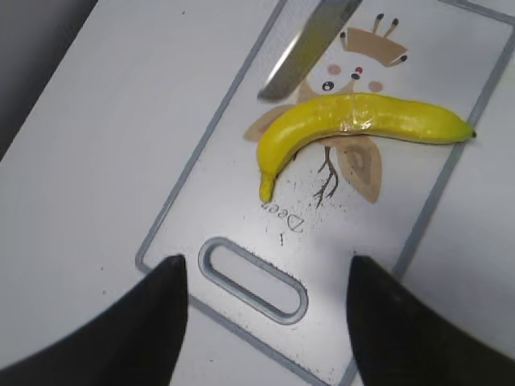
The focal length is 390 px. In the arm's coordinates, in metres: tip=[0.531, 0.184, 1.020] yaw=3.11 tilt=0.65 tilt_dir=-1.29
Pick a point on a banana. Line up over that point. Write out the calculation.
Banana: pixel (351, 114)
Spot straight below the gripper: (324, 285)
Error right in the picture ~ 0.029 m
Error up in the picture ~ 0.143 m
Picture right, in the arm's axes = (cos(yaw), sin(yaw)) = (cos(3.11), sin(3.11)) = (-1.000, 0.032)
Picture up, in the arm's axes = (-sin(yaw), cos(yaw)) = (-0.032, -1.000)
Move = error right * picture right + error up * picture up = 0.029 * (-1.000, 0.032) + 0.143 * (-0.032, -1.000) = (-0.034, -0.142) m
Target = tip + move = (0.531, 0.184) + (-0.034, -0.142) = (0.497, 0.042) m
Length of the move = sqrt((-0.034)**2 + (-0.142)**2) = 0.146 m
Lined up already (within 0.02 m)? 0.146 >= 0.02, so no
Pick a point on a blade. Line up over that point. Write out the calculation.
Blade: pixel (326, 22)
Spot straight below the gripper: (324, 285)
Error right in the picture ~ 0.009 m
Error up in the picture ~ 0.254 m
Picture right, in the arm's axes = (cos(yaw), sin(yaw)) = (cos(3.11), sin(3.11)) = (-1.000, 0.032)
Picture up, in the arm's axes = (-sin(yaw), cos(yaw)) = (-0.032, -1.000)
Move = error right * picture right + error up * picture up = 0.009 * (-1.000, 0.032) + 0.254 * (-0.032, -1.000) = (-0.017, -0.254) m
Target = tip + move = (0.531, 0.184) + (-0.017, -0.254) = (0.514, -0.070) m
Length of the move = sqrt((-0.017)**2 + (-0.254)**2) = 0.255 m
Lined up already (within 0.02 m)? 0.255 >= 0.02, so no
